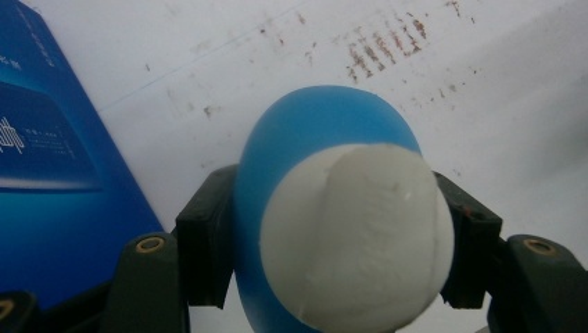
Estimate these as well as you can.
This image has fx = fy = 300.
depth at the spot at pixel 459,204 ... 8 centimeters
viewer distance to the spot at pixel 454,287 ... 8 centimeters
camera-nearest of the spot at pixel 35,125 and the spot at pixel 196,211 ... the spot at pixel 196,211
